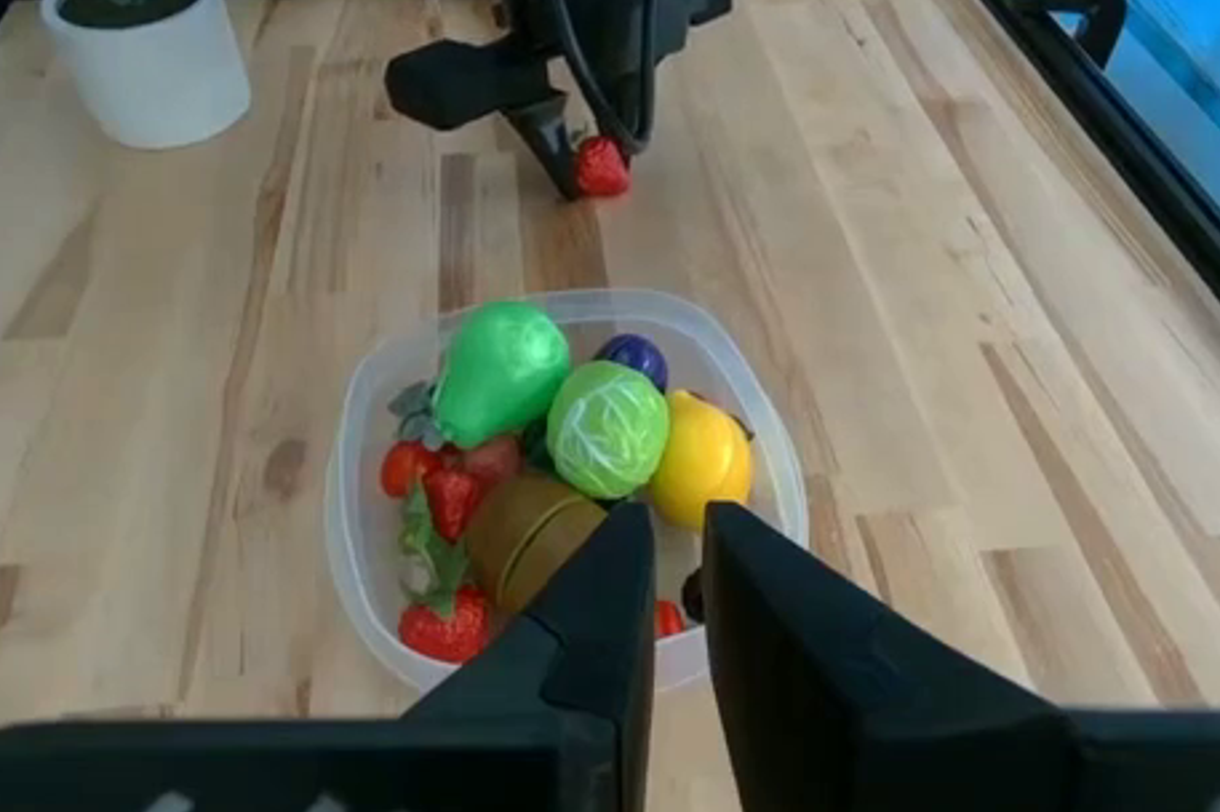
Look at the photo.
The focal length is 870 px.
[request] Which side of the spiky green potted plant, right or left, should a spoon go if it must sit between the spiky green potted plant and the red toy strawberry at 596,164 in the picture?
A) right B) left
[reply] A
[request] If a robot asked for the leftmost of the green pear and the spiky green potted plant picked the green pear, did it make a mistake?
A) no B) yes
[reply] B
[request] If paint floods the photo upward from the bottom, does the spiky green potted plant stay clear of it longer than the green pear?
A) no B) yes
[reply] B
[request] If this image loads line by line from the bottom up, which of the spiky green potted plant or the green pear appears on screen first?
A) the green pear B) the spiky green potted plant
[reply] A
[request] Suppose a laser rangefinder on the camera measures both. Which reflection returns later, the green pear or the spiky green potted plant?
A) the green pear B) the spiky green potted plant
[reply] B
